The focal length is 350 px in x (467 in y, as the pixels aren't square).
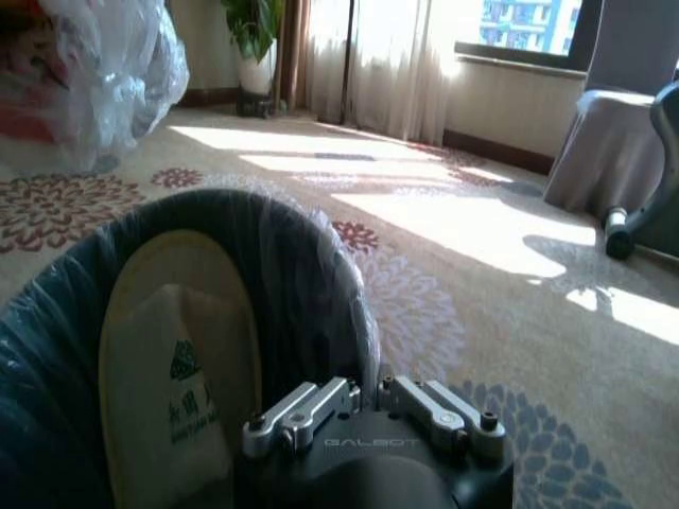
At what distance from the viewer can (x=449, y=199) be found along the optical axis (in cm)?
160.7

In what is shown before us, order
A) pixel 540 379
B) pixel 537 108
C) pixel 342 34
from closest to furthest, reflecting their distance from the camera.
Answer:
pixel 540 379 → pixel 537 108 → pixel 342 34

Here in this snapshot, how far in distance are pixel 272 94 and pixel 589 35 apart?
7.008ft

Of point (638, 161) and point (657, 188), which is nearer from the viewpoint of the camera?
point (657, 188)

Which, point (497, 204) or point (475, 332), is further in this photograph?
point (497, 204)

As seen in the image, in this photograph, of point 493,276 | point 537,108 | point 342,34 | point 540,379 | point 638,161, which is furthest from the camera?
point 342,34

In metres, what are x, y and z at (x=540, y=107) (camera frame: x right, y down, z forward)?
(1.263, -0.740, 2.199)

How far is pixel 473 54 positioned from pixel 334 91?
1090mm

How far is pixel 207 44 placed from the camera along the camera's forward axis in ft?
8.73

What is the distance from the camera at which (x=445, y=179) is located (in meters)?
1.87

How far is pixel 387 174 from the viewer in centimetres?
182.1

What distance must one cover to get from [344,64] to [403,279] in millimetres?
2055

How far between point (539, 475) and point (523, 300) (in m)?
0.50

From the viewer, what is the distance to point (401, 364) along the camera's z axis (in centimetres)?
74.8

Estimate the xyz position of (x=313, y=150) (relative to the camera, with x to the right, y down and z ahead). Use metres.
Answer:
(-0.174, -0.496, 2.043)

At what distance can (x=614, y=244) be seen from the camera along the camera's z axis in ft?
4.33

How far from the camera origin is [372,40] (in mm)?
2583

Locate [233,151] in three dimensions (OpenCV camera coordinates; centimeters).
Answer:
(-58.1, -44.3, 184.0)

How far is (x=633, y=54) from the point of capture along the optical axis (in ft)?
5.97

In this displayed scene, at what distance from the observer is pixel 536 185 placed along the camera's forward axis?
200.5 cm

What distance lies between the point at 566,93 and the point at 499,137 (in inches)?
16.24

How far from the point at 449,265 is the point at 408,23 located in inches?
71.39

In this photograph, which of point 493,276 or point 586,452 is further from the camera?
point 493,276
